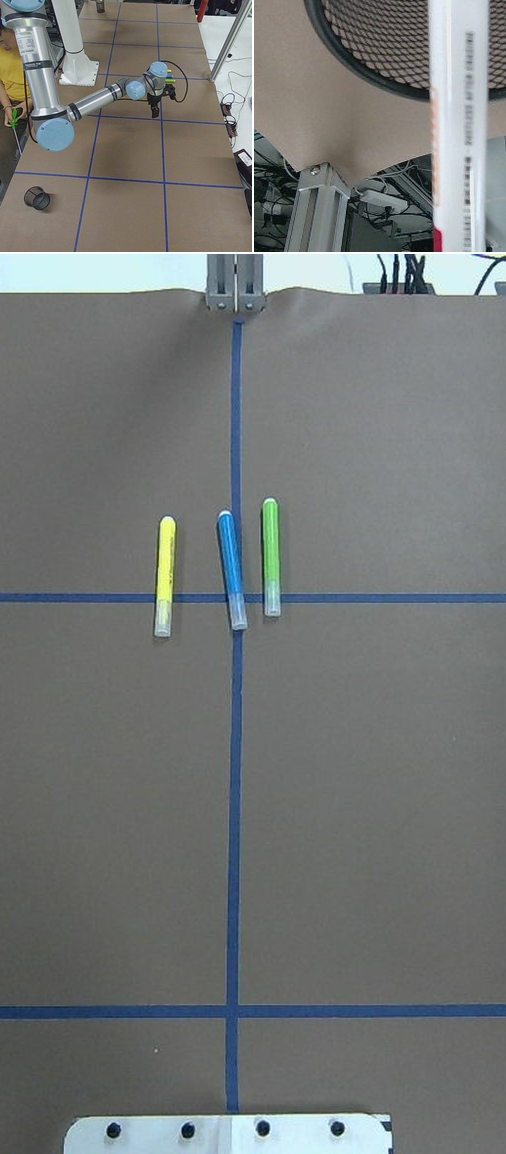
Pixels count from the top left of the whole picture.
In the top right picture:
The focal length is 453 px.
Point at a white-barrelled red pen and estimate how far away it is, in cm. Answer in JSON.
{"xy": [458, 135], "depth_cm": 10.7}
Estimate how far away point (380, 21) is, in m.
0.171
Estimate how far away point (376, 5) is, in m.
0.172
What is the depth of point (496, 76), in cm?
16.8
